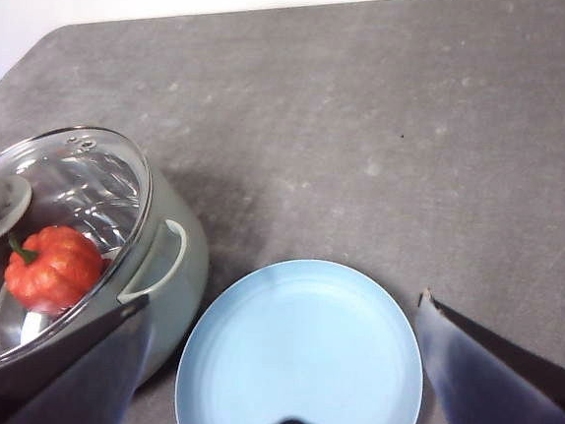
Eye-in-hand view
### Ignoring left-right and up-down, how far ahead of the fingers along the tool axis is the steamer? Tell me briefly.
Still 6.6 inches.

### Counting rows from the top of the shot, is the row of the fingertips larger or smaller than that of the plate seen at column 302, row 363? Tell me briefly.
The row number is smaller for the fingertips.

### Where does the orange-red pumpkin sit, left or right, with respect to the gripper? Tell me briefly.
The orange-red pumpkin? left.

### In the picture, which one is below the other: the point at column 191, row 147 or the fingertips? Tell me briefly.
In the picture, the fingertips are below the point at column 191, row 147.

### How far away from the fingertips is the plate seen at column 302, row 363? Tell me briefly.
Distance is 10.3 inches.

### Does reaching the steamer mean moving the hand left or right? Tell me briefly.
It's left for the steamer.

